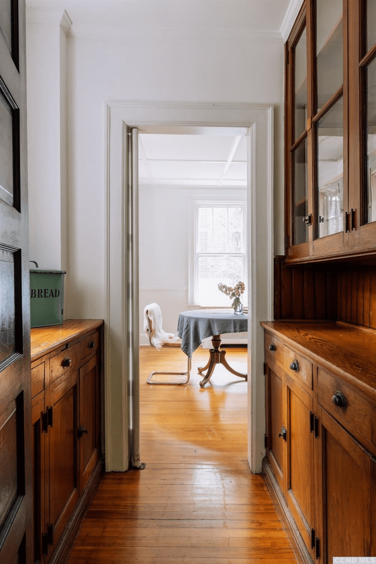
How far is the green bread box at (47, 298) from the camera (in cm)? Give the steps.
Edges: (47, 269), (47, 325)
Real size ≈ 30.2 cm
Size in the image = 325 - 269 = 56 px
Focal length ≈ 360 px
Distance = focal length × real size / size in the image = 360 × 30.2 / 56 = 194.1 cm
